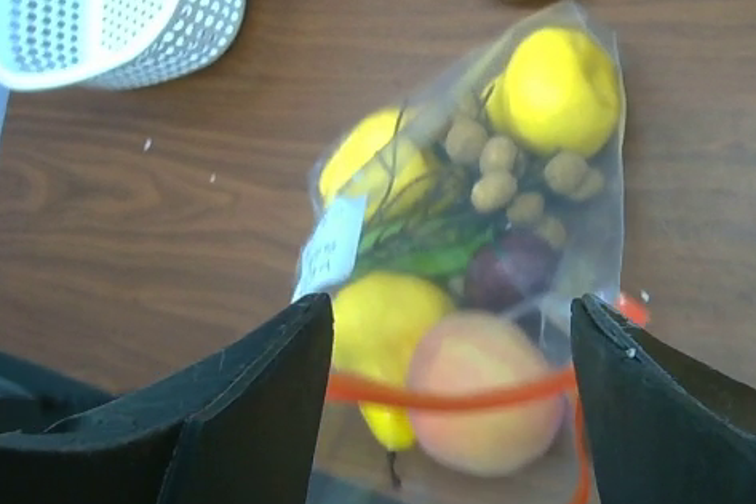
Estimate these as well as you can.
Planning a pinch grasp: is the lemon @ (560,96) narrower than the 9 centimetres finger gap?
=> yes
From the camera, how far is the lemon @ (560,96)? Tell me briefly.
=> The lemon @ (560,96) appears at a camera distance of 33.3 centimetres.
